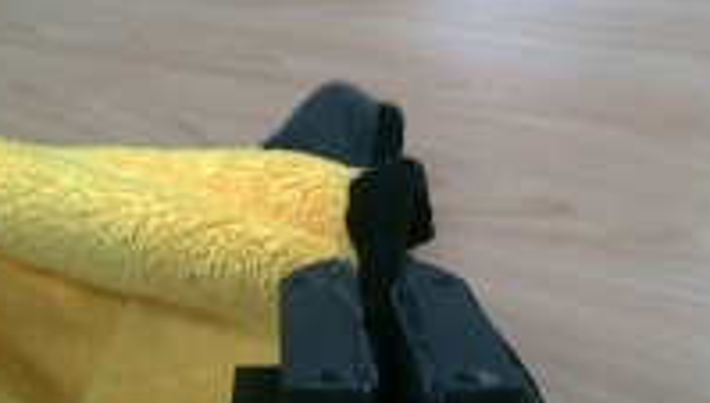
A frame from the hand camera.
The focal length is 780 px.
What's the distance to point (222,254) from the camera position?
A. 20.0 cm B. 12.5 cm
B.

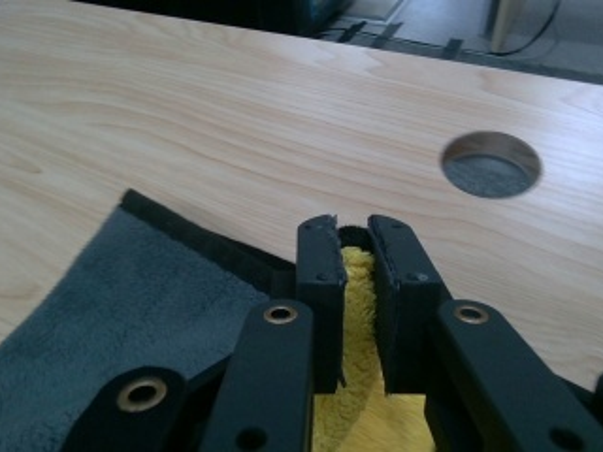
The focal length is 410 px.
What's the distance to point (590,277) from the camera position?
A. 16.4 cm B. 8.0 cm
A.

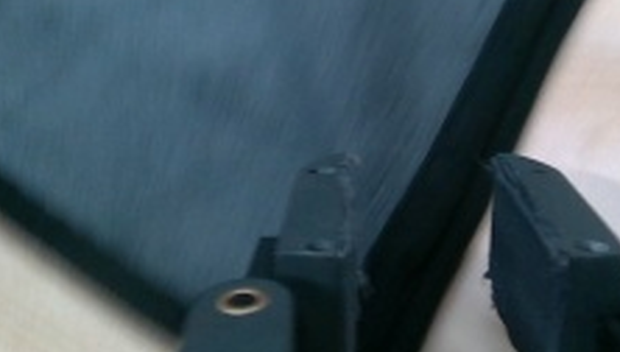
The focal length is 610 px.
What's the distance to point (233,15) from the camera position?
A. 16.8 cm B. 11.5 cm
A.

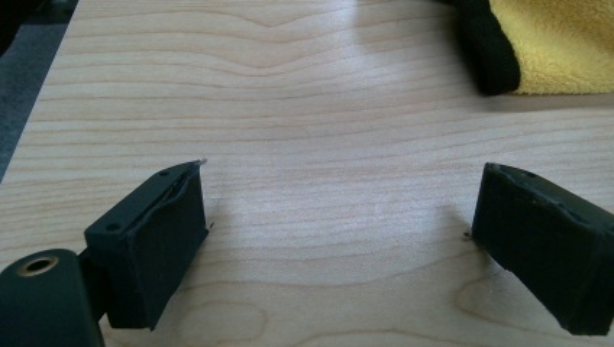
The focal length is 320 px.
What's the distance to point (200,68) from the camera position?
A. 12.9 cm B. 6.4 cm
A.

